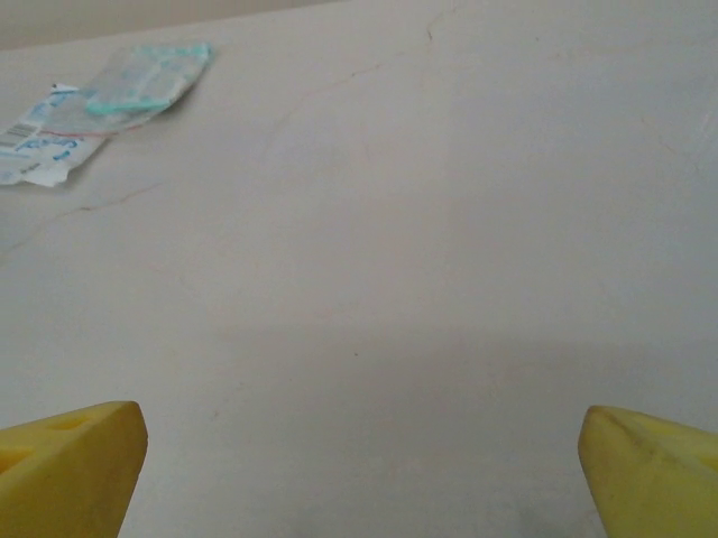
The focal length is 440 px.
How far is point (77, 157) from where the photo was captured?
10.71 inches

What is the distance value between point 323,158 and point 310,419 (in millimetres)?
146

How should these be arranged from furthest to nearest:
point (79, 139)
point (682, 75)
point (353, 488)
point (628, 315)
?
point (79, 139)
point (682, 75)
point (628, 315)
point (353, 488)

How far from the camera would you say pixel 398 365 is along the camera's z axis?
16.6 centimetres

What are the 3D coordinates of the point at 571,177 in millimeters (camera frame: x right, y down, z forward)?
(104, -43, 210)

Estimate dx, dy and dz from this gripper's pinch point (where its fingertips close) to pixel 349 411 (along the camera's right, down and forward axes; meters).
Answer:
(-0.004, 0.018, 0.065)

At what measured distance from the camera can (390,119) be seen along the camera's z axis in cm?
25.9

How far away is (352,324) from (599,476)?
0.107 metres

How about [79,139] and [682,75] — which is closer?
[682,75]

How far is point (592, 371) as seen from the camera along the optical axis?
15.4 cm

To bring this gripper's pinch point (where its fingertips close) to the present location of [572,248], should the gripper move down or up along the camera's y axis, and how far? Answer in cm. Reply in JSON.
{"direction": "up", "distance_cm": 4.2}

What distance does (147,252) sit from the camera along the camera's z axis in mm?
224

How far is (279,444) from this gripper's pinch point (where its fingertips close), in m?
0.074

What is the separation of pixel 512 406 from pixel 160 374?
13.7 cm

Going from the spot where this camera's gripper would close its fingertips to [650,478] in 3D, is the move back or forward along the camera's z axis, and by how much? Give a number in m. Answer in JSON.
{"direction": "back", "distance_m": 0.020}

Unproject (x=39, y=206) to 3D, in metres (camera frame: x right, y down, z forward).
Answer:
(-0.190, -0.036, 0.262)

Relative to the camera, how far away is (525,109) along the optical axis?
246 mm

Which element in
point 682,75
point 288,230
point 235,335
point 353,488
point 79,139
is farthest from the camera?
point 79,139

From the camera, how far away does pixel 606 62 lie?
26.1 centimetres

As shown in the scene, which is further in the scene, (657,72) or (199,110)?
(199,110)

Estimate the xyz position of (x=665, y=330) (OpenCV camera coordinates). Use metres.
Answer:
(0.113, 0.023, 0.158)

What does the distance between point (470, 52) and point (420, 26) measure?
0.180ft

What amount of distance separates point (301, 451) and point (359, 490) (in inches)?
0.96

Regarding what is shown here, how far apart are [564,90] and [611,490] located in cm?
23.2

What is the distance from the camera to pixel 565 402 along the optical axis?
0.488ft

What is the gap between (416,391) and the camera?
0.523ft

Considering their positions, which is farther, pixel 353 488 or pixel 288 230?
pixel 288 230
